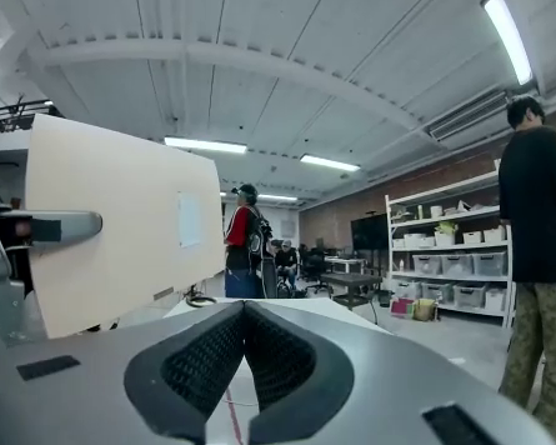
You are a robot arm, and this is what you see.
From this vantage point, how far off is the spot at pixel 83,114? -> 166.9 cm
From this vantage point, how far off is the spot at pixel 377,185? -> 413.8 cm
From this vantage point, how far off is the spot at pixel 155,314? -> 215.1 cm
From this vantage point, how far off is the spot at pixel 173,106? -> 202.2 cm
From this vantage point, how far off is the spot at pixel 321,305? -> 97.3 cm
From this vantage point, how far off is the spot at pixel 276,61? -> 150.0 cm
